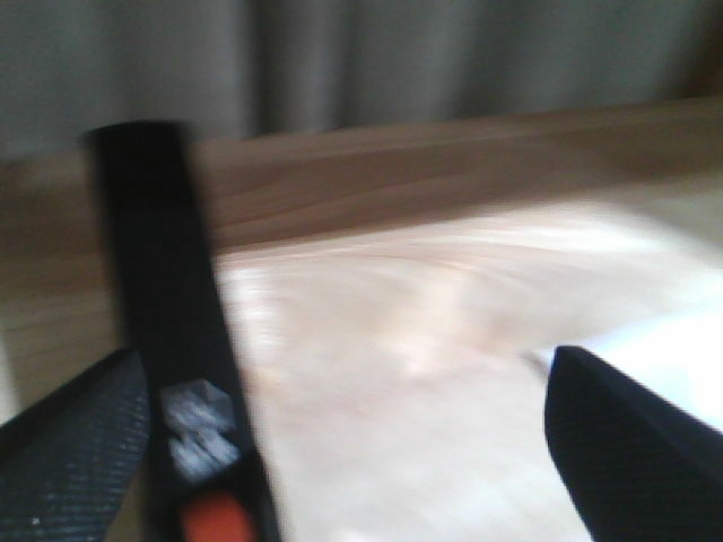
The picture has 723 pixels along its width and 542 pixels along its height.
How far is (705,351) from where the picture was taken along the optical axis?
271 mm

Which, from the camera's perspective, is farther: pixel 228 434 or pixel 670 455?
pixel 228 434

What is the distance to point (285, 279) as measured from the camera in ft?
0.879

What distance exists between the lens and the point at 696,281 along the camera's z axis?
1.000 feet

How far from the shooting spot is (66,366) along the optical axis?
0.751 feet

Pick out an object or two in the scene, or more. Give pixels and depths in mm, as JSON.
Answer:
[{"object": "stapler", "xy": [158, 315], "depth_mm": 176}]

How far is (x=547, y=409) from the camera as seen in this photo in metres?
0.107

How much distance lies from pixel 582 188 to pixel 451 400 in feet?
0.606

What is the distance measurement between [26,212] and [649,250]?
338mm

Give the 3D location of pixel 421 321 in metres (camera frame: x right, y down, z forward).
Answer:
(0.035, 0.035, 0.262)

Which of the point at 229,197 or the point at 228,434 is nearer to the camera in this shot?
the point at 228,434

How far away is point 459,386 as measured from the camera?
24.0 cm

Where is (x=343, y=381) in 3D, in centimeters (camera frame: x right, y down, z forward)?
(-0.2, 5.7, 23.5)

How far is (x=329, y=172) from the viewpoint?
33.1 cm

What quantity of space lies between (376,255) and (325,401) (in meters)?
0.086

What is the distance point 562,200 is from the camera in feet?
1.112

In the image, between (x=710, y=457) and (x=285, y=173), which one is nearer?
(x=710, y=457)

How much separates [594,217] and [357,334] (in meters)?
0.173
